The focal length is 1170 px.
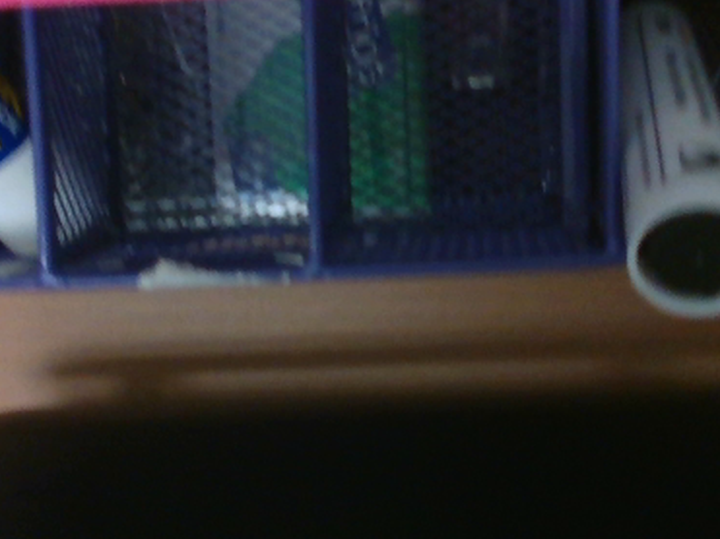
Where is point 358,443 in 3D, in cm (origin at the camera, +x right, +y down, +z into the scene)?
(0.0, 3.7, 25.2)

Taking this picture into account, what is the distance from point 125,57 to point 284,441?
8.9 cm

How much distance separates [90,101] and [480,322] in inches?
4.11

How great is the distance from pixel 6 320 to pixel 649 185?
0.172m

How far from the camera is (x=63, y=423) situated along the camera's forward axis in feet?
0.889

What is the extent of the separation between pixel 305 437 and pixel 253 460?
0.015m

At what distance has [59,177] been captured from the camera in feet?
0.654

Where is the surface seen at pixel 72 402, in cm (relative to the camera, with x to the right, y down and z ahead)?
(-6.9, 3.2, 28.3)

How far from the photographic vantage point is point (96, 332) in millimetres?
280

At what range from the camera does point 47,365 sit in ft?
0.927

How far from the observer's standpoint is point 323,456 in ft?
0.811

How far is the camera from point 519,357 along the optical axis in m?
0.271

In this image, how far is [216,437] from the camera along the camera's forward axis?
0.853 feet

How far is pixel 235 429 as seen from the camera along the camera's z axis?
0.263m

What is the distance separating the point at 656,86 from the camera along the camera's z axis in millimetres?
192

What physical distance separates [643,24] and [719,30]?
0.118 feet

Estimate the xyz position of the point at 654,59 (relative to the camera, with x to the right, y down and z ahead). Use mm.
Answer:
(50, -36, 201)

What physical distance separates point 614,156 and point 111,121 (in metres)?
0.099
